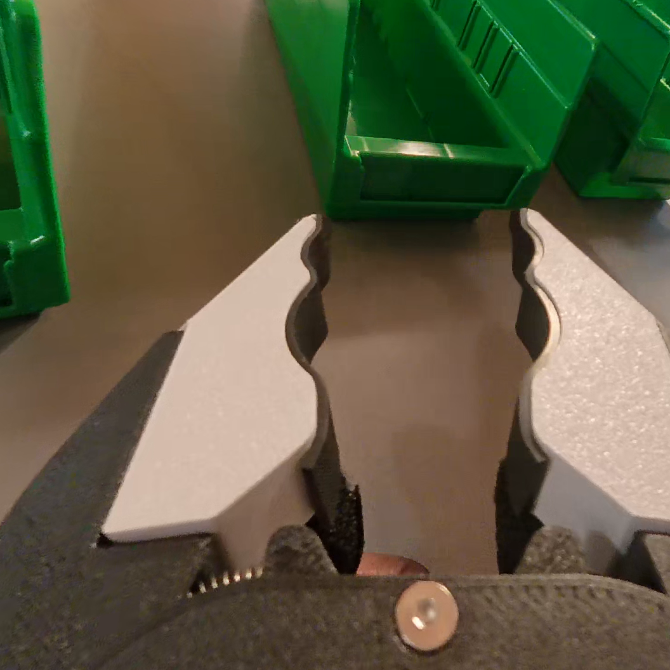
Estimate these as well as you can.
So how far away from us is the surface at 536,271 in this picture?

Around 9.9cm.

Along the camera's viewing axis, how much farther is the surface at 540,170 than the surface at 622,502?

Around 14.3cm.

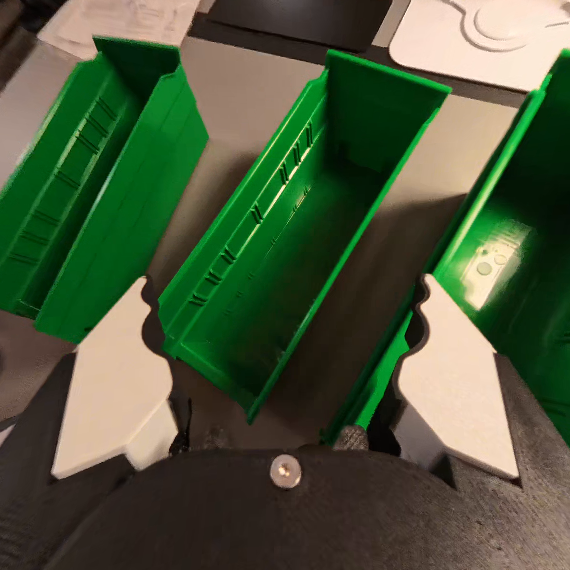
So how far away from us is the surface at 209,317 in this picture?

Around 26.0cm.

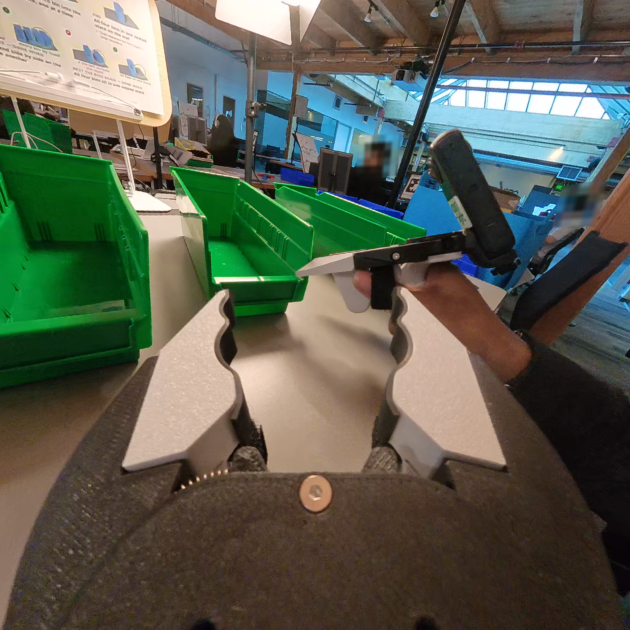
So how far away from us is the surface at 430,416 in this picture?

Around 6.8cm.

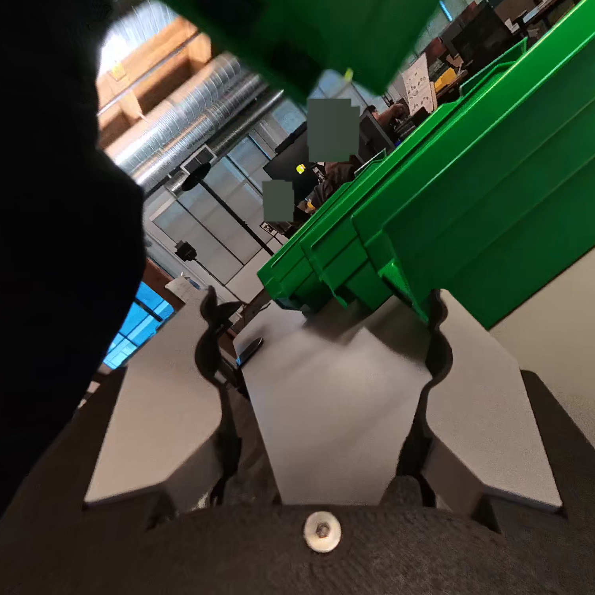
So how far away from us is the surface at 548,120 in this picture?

Around 15.5cm.

